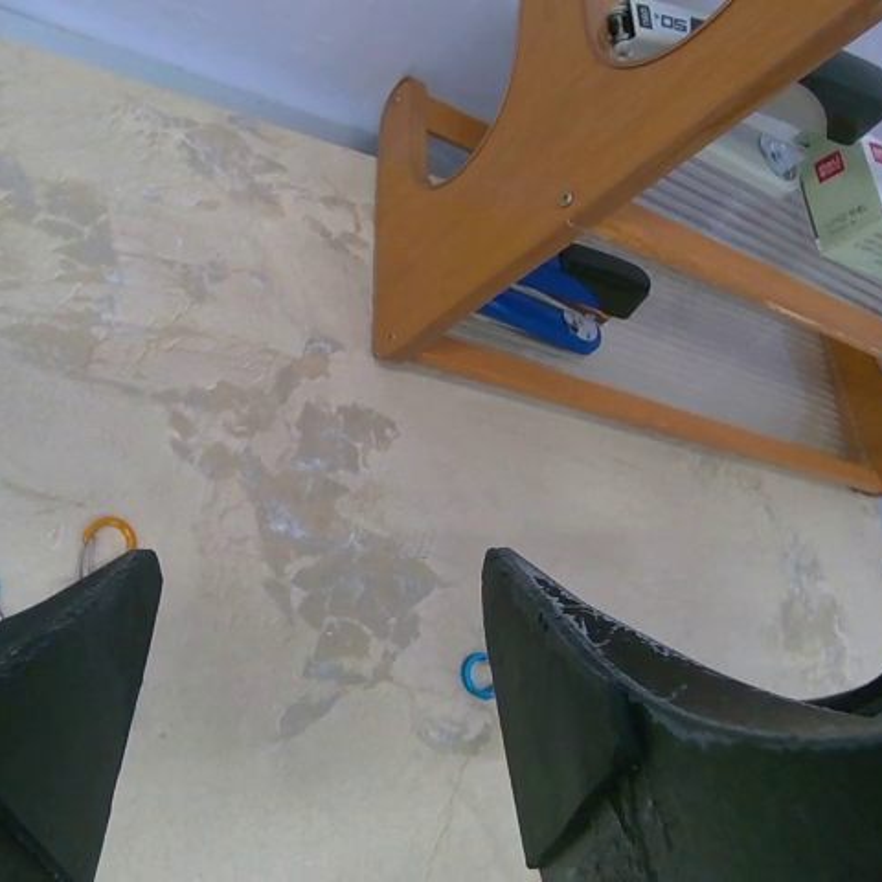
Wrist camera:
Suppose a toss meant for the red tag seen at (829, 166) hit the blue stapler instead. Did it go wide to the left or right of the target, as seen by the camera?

Left

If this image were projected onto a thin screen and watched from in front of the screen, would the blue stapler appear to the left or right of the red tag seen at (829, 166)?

Left

